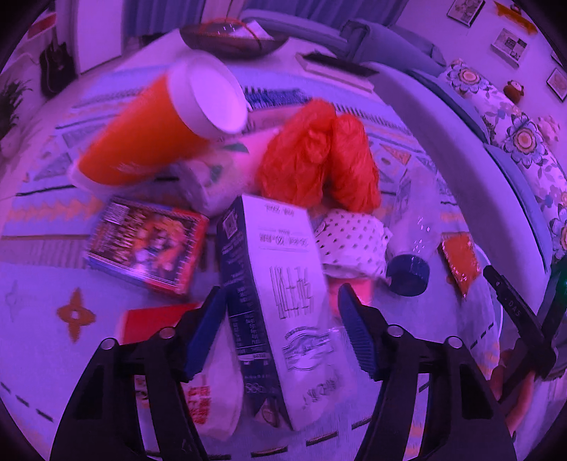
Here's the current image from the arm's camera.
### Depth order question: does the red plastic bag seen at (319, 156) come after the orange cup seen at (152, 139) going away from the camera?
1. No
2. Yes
2

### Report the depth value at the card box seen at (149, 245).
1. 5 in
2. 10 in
1

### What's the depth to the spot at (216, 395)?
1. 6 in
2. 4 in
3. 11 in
2

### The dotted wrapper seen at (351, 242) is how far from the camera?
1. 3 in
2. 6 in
2

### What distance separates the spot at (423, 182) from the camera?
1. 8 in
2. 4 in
1

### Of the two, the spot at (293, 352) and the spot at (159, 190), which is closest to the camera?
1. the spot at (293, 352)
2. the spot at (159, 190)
1

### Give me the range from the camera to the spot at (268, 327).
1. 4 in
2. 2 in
1

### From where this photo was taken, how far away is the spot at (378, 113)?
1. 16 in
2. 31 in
1

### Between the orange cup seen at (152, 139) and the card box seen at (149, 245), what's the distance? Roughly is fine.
3 in

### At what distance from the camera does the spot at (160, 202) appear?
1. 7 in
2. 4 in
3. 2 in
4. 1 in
1

